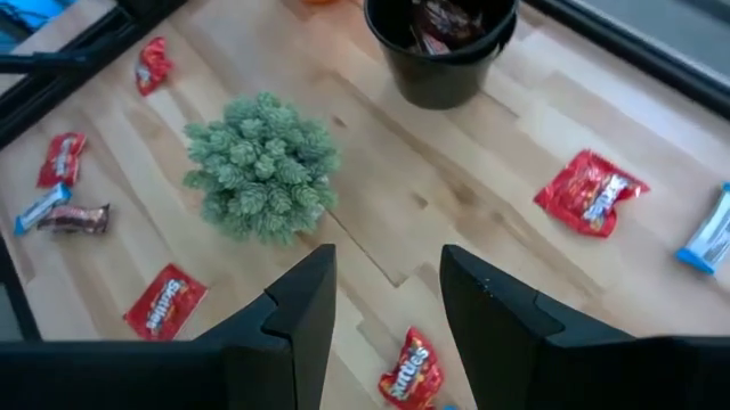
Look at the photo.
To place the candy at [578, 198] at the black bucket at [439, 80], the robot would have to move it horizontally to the left in the image.
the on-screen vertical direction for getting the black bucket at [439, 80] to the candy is down
